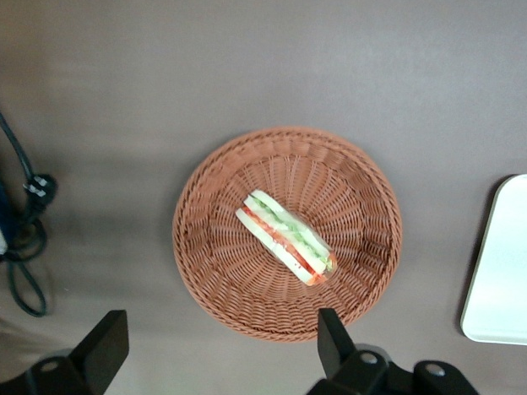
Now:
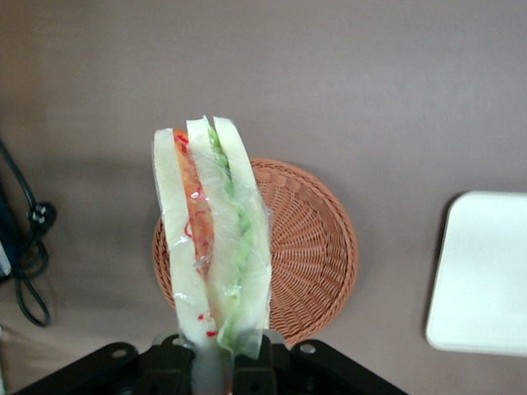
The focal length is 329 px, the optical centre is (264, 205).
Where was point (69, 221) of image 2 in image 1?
[72, 196]
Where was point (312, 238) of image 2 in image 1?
[348, 220]
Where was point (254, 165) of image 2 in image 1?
[295, 134]
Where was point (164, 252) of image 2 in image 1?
[185, 232]
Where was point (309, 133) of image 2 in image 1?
[351, 103]
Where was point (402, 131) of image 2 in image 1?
[453, 104]
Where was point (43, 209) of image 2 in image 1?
[42, 182]
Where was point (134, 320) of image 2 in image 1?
[143, 309]
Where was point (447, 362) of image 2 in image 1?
[479, 355]
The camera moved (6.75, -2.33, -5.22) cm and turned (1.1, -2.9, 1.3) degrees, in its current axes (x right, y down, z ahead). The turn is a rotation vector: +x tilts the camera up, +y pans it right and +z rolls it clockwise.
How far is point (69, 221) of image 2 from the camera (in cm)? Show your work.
In image 1: (72, 196)
Lens distortion: small
Without the rotation = (72, 196) rotated by (-1.1, 2.9, -1.3) degrees = (94, 207)
Shift in x = 94 - 69 = 25 px
Pixels from centre = 94 - 264 = -170 px
Depth = (focal length * move right - pixels from centre * move ahead) / shift = (329 * 6.75 - (-170) * (-5.22)) / 25 = (2220.75 - 887.4) / 25 = 1333.35 / 25 = 53.3 cm
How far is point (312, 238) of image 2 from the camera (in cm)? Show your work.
In image 1: (348, 220)
Lens distortion: small
Without the rotation = (348, 220) rotated by (-1.1, 2.9, -1.3) degrees = (366, 224)
Shift in x = 366 - 312 = 54 px
Pixels from centre = 366 - 264 = 102 px
Depth = (focal length * move right - pixels from centre * move ahead) / shift = (329 * 6.75 - 102 * (-5.22)) / 54 = (2220.75 - (-532.44)) / 54 = 2753.19 / 54 = 51.0 cm
